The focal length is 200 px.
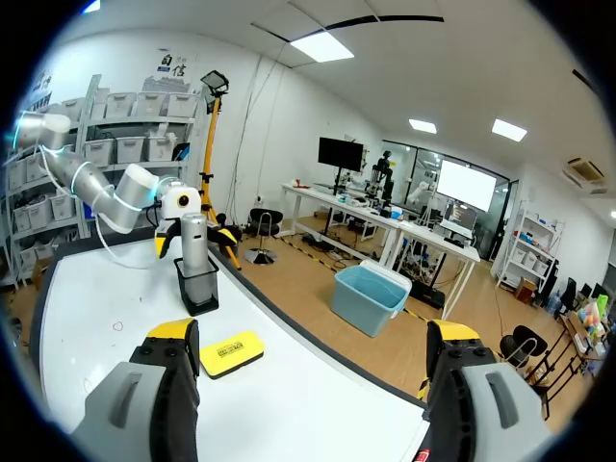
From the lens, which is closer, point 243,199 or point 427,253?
point 243,199

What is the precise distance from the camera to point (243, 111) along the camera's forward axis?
2.208 metres

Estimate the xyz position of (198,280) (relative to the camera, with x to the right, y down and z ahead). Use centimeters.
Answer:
(-20.8, 8.2, 32.2)

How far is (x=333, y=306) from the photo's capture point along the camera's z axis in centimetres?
155.5

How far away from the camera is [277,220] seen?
1.921 metres

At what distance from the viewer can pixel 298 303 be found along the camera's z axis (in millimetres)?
1617

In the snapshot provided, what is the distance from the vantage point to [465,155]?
3.980 meters

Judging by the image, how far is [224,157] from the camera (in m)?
2.290

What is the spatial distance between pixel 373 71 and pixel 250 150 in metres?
2.171

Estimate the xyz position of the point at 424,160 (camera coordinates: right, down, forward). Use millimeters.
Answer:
(3131, -2114, 4788)

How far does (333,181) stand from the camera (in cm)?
425.3

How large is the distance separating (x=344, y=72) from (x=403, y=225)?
2.572 meters

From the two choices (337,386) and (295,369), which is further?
(295,369)

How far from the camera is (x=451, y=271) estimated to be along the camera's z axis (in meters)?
2.869

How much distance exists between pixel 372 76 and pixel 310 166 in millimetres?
1970

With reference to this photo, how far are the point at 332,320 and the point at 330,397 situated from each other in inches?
51.56

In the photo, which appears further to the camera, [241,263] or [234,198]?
[234,198]
